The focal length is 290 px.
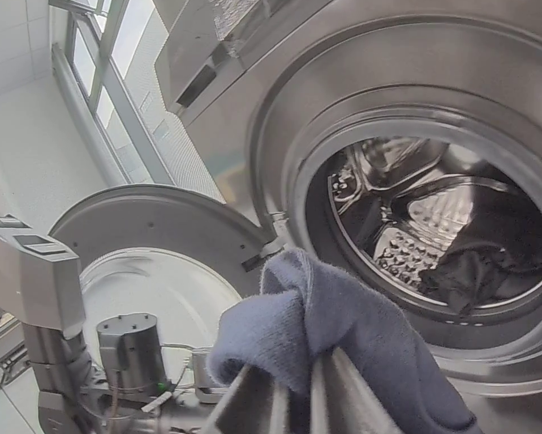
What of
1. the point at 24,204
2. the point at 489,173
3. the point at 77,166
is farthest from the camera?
the point at 77,166

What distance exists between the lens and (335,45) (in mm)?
199

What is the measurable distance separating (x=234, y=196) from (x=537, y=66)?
405 millimetres

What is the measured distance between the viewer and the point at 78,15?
219.4 cm

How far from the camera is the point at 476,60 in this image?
141 mm

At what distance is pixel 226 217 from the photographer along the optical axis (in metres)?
0.397

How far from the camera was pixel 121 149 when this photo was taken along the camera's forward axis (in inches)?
127.62

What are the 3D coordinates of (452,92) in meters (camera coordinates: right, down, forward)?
(0.125, -0.083, 0.167)

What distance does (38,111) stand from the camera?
10.281 feet

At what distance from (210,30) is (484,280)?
18.66 inches

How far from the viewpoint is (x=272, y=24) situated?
0.219 m

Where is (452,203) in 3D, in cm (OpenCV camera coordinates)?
(35.3, -1.9, 51.2)

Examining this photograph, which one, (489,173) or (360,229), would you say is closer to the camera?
(489,173)

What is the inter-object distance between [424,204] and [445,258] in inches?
7.02

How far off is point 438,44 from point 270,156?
0.226m

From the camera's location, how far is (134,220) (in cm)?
38.1

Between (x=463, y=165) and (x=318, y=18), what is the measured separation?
400 mm

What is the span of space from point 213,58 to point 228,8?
0.207 feet

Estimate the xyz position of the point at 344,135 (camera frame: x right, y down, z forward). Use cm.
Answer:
(6.5, -7.1, 24.4)

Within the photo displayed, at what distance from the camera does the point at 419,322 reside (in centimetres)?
37.8

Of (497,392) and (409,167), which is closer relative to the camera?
(497,392)

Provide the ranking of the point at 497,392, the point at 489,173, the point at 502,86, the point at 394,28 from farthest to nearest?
1. the point at 489,173
2. the point at 497,392
3. the point at 394,28
4. the point at 502,86

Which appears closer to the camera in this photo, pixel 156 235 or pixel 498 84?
pixel 498 84
